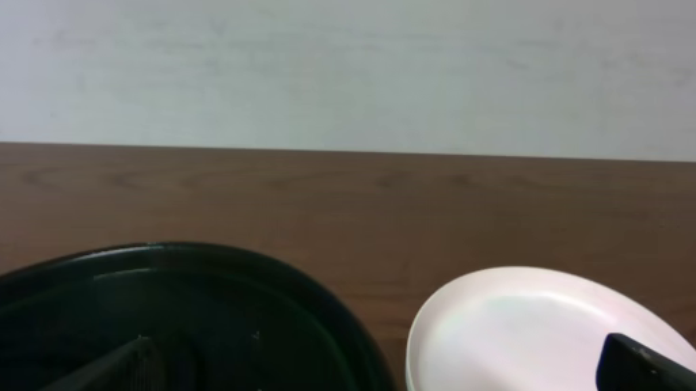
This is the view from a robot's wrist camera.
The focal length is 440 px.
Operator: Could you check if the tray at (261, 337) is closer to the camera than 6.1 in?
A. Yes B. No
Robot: B.
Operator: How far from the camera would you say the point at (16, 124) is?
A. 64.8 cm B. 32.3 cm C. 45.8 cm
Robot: A.
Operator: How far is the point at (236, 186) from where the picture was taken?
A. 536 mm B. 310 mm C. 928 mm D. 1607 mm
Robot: A.
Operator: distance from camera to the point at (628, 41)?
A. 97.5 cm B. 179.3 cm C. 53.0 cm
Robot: C.
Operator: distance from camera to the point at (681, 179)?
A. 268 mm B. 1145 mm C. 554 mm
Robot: C.
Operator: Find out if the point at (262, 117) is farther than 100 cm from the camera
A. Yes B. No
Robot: B.
